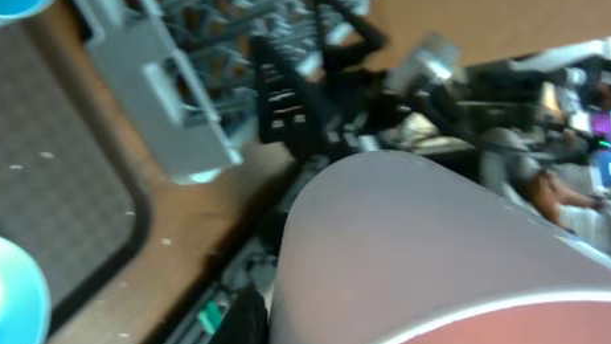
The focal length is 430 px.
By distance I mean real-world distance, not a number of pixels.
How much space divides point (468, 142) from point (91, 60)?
32.0 centimetres

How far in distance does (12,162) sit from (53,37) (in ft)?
0.354

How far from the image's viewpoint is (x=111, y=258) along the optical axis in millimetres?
375

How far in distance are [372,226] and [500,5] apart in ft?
2.723

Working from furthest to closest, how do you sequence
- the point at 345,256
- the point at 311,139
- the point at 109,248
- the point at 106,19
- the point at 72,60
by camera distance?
the point at 109,248 → the point at 72,60 → the point at 106,19 → the point at 311,139 → the point at 345,256

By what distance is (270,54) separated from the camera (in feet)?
0.966

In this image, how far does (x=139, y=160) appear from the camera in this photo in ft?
1.323

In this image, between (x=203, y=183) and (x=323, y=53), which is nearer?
(x=323, y=53)

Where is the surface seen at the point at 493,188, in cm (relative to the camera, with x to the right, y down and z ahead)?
(14.0, 1.2, 33.6)

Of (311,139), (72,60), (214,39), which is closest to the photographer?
(311,139)

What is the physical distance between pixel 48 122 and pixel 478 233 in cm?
35.6

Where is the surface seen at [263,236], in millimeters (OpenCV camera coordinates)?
(-51, 76, 510)

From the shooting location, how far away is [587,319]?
9.1cm

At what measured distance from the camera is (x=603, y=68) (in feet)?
8.236

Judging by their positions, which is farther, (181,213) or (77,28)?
(181,213)

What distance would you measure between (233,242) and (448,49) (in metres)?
0.319

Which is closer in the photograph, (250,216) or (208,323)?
(208,323)

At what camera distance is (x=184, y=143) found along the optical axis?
1.266 ft

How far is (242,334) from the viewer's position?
0.238 feet

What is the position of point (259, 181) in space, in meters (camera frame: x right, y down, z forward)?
(-0.060, 0.012, 0.548)

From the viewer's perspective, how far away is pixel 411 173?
10.6cm

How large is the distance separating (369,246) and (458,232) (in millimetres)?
15

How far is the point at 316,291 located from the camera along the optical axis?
73mm
